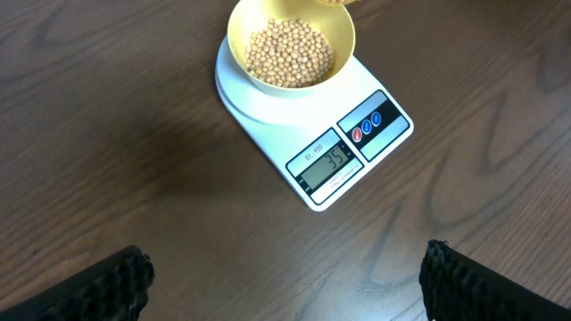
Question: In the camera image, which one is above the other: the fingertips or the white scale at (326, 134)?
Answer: The white scale at (326, 134)

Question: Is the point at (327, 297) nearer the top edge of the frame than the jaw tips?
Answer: No

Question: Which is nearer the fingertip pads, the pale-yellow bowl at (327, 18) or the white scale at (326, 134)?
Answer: The white scale

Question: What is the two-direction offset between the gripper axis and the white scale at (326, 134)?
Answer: Right: 4.1 cm / down: 3.9 cm

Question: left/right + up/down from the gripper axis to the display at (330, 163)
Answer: Right: 4.5 cm / down: 6.5 cm

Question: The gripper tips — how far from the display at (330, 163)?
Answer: About 21.7 cm

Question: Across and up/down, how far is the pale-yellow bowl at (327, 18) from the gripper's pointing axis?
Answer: Right: 4.1 cm / up: 7.3 cm

